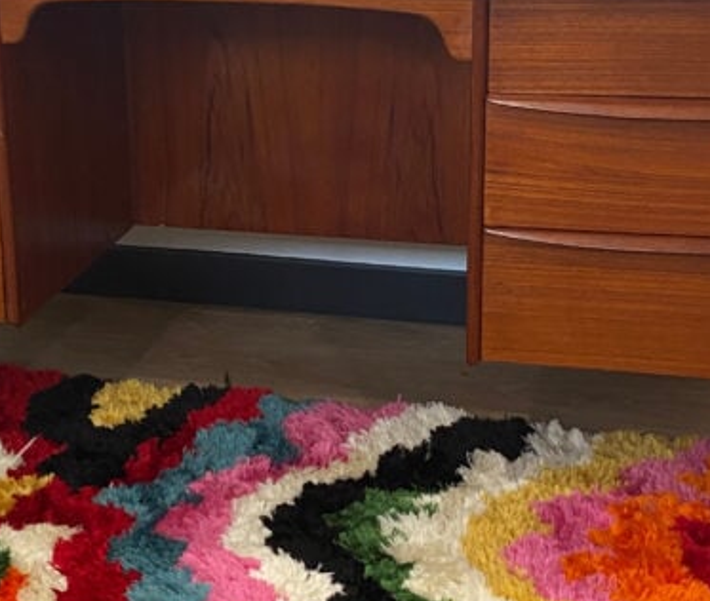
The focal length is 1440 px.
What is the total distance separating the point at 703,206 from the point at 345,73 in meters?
0.68

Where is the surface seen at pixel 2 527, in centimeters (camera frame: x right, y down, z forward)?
(-41, 26, 166)

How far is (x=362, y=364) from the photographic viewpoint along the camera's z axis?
84.3 inches

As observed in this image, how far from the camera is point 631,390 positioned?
2.05m

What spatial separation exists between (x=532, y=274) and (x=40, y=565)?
626 millimetres

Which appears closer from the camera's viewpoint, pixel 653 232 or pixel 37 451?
pixel 653 232

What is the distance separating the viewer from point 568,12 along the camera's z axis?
1.47m

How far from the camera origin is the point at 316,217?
2.13m

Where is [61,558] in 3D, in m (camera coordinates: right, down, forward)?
(-0.32, 0.29, 1.60)

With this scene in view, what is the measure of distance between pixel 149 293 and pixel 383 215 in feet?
1.57

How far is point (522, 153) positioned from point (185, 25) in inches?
28.2

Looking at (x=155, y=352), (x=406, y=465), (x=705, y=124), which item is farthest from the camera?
(x=155, y=352)

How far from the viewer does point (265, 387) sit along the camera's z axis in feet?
6.79

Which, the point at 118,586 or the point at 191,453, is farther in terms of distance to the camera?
the point at 191,453

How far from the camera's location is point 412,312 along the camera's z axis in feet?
7.51

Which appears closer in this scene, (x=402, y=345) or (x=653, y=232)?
(x=653, y=232)

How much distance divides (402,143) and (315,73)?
6.3 inches

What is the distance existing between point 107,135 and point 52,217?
242mm

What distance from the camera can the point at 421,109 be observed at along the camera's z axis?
2.03 m

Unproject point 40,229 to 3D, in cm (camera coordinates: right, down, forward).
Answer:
(-40, -9, 181)

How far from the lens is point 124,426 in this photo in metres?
1.90

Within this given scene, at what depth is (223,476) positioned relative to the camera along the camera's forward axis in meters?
1.78

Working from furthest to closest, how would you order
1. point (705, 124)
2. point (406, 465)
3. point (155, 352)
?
point (155, 352) > point (406, 465) > point (705, 124)
